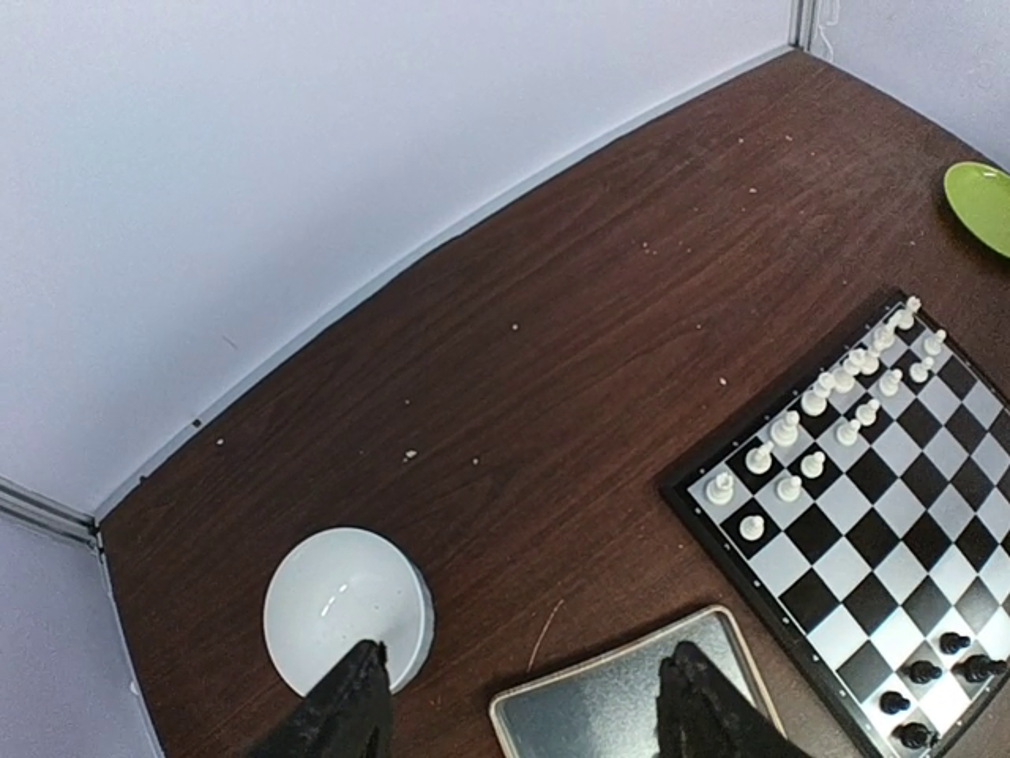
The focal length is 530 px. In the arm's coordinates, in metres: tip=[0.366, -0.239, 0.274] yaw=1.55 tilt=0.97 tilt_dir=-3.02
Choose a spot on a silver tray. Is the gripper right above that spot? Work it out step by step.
Silver tray: at (591, 709)
Where the gripper would land: (607, 671)
Gap right in the image ≈ -0.011 m
Gap up in the image ≈ -0.025 m
Image right, in the arm's axes = (cos(yaw), sin(yaw)) = (cos(1.55), sin(1.55)) = (0.021, 1.000)
Image up, in the arm's axes = (-sin(yaw), cos(yaw)) = (-1.000, 0.021)
Move = gap right * image right + gap up * image up = -0.011 * (0.021, 1.000) + (-0.025) * (-1.000, 0.021) = (0.025, -0.012) m
Goal = tip + move = (0.366, -0.239) + (0.025, -0.012) = (0.391, -0.251) m
Distance to move = sqrt(0.025^2 + (-0.012)^2) = 0.028 m
Lined up (within 0.02 m)? 0.028 >= 0.02, so no
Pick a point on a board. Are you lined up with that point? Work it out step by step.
Board: at (889, 556)
Where the gripper would land: (607, 671)
Gap right in the image ≈ 0.198 m
Gap up in the image ≈ 0.050 m
Image right, in the arm's axes = (cos(yaw), sin(yaw)) = (cos(1.55), sin(1.55)) = (0.021, 1.000)
Image up, in the arm's axes = (-sin(yaw), cos(yaw)) = (-1.000, 0.021)
Move = gap right * image right + gap up * image up = 0.198 * (0.021, 1.000) + 0.050 * (-1.000, 0.021) = (-0.046, 0.199) m
Goal = tip + move = (0.366, -0.239) + (-0.046, 0.199) = (0.320, -0.040) m
Distance to move = sqrt((-0.046)^2 + 0.199^2) = 0.204 m
Lined up (within 0.02 m)? 0.204 >= 0.02, so no
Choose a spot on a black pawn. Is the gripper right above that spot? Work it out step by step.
Black pawn: at (892, 701)
Where the gripper would land: (607, 671)
Gap right in the image ≈ 0.187 m
Gap up in the image ≈ -0.047 m
Image right, in the arm's axes = (cos(yaw), sin(yaw)) = (cos(1.55), sin(1.55)) = (0.021, 1.000)
Image up, in the arm's axes = (-sin(yaw), cos(yaw)) = (-1.000, 0.021)
Move = gap right * image right + gap up * image up = 0.187 * (0.021, 1.000) + (-0.047) * (-1.000, 0.021) = (0.051, 0.186) m
Goal = tip + move = (0.366, -0.239) + (0.051, 0.186) = (0.417, -0.053) m
Distance to move = sqrt(0.051^2 + 0.186^2) = 0.193 m
Lined up (within 0.02 m)? 0.193 >= 0.02, so no
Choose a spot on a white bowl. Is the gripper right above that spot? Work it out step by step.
White bowl: at (344, 588)
Where the gripper would land: (607, 671)
Gap right in the image ≈ -0.178 m
Gap up in the image ≈ 0.054 m
Image right, in the arm's axes = (cos(yaw), sin(yaw)) = (cos(1.55), sin(1.55)) = (0.021, 1.000)
Image up, in the arm's axes = (-sin(yaw), cos(yaw)) = (-1.000, 0.021)
Move = gap right * image right + gap up * image up = -0.178 * (0.021, 1.000) + 0.054 * (-1.000, 0.021) = (-0.058, -0.177) m
Goal = tip + move = (0.366, -0.239) + (-0.058, -0.177) = (0.308, -0.416) m
Distance to move = sqrt((-0.058)^2 + (-0.177)^2) = 0.186 m
Lined up (within 0.02 m)? 0.186 >= 0.02, so no
